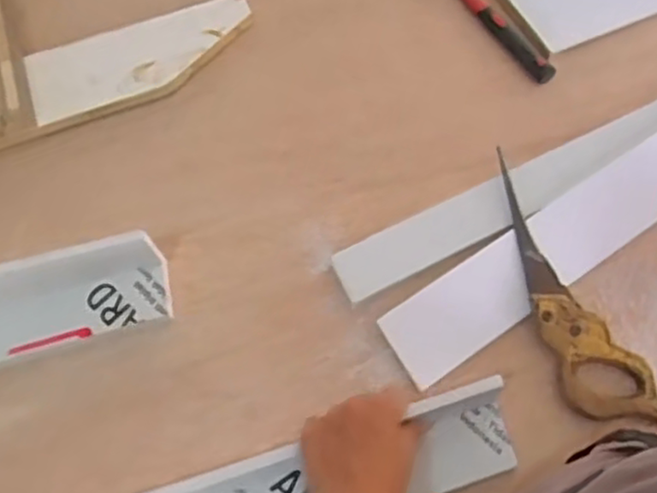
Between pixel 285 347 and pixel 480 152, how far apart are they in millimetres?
317

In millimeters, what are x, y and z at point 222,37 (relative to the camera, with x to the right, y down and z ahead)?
(-137, -281, 892)

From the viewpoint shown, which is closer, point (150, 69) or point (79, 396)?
point (79, 396)

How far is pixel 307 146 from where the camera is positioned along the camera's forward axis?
821 mm

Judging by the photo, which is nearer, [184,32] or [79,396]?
[79,396]

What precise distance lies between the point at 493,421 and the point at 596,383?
11.9 cm

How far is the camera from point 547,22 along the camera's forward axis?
896mm

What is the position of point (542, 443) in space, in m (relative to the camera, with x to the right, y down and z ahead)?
(0.205, 0.183, 0.641)

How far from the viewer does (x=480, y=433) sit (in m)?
0.64

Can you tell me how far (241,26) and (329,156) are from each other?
0.24 m

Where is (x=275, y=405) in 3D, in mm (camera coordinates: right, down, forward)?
(-47, 153, 707)

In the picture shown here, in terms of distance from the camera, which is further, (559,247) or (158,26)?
(158,26)

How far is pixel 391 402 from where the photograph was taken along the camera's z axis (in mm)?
682

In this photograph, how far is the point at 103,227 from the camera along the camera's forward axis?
2.582ft

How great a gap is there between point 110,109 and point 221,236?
0.733ft

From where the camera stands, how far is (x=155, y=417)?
71.6cm

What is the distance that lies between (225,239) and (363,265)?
169mm

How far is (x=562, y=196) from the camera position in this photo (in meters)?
0.72

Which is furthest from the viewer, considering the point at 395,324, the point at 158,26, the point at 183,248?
the point at 158,26

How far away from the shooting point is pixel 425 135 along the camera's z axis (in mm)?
803

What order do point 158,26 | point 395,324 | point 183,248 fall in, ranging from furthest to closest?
point 158,26 > point 183,248 > point 395,324

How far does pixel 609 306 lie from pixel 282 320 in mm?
345

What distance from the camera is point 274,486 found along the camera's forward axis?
65.0cm
